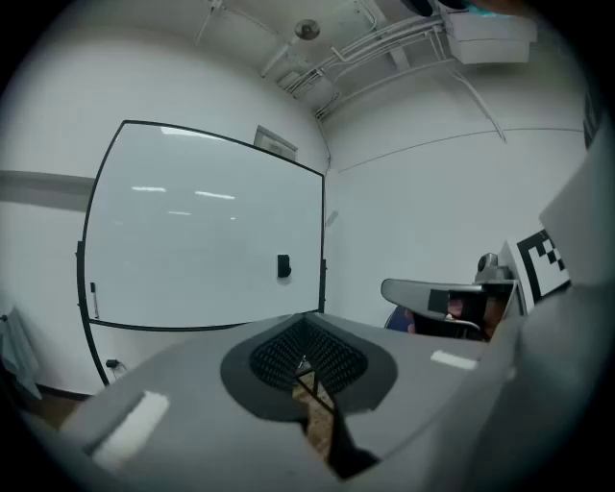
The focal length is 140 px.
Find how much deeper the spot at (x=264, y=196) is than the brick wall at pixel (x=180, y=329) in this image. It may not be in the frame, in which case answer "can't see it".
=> can't see it
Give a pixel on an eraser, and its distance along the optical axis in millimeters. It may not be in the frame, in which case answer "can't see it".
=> (x=283, y=266), 692 mm
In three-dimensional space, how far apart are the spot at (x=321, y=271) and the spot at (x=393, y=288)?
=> About 775 mm
